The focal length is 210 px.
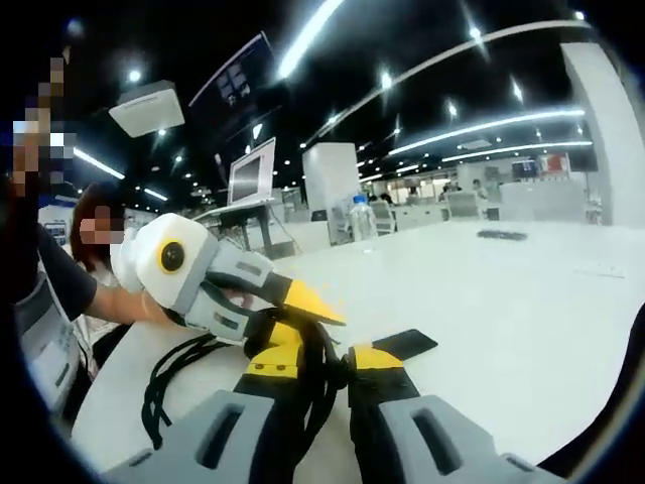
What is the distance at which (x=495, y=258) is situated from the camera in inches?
12.05

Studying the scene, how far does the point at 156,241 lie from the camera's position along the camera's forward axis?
11.6cm

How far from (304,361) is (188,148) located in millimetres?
4740

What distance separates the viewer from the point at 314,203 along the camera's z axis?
5.06 metres

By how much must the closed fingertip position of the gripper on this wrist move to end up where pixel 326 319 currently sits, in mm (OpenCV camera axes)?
(-17, 0, 19)

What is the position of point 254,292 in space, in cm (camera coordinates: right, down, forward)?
(-6.4, 4.0, 16.0)

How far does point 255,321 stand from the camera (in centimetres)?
14.5

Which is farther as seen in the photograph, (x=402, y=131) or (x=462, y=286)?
(x=402, y=131)

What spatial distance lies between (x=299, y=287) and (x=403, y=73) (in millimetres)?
3349

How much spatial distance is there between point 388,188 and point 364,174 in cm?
71.8

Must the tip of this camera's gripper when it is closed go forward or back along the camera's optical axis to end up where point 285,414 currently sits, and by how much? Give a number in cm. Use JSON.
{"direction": "back", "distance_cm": 7.9}

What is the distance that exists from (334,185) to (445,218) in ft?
9.87

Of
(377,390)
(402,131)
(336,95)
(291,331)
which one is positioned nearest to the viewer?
(377,390)

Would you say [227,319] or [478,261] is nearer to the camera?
[227,319]

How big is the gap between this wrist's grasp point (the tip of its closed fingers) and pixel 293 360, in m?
0.06

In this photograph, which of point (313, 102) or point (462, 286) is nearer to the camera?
point (462, 286)

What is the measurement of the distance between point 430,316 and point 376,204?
3.29 metres

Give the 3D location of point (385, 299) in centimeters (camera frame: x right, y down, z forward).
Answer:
(6.2, 7.0, 24.9)

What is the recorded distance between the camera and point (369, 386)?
64 mm

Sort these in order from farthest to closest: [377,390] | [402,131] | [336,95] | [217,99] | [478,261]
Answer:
1. [402,131]
2. [336,95]
3. [217,99]
4. [478,261]
5. [377,390]

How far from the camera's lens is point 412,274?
0.32 m

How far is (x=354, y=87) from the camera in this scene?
2.77m

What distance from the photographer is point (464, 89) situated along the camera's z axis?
251.4 cm

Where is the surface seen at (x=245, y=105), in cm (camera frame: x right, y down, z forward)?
(-36.5, -56.2, 68.5)

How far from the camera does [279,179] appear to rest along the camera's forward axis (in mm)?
5371

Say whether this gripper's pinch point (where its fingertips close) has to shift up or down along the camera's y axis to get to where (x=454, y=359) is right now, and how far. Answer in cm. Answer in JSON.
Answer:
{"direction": "down", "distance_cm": 3.1}

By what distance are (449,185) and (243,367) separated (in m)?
5.77
